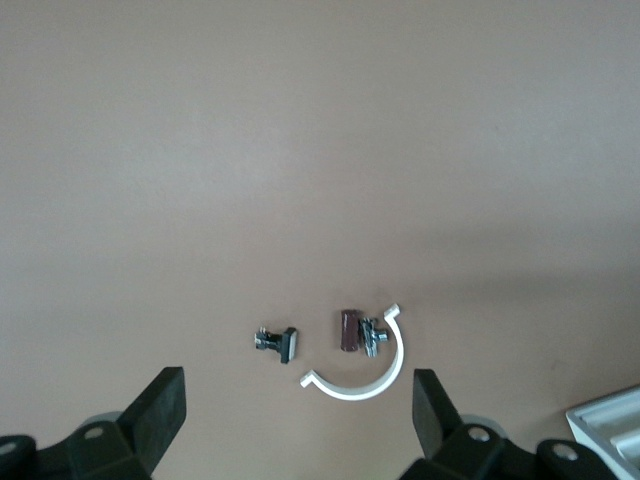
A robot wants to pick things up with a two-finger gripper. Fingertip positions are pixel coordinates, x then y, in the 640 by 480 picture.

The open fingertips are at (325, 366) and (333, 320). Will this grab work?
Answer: No

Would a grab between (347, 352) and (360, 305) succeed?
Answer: Yes

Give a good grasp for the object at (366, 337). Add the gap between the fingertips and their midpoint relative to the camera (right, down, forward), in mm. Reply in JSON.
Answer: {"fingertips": [[356, 353], [369, 311]], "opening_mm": 73, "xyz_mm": [63, 141, 618]}

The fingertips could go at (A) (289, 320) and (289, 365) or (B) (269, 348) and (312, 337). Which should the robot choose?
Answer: A

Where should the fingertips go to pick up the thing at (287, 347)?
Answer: [[279, 318], [279, 367]]

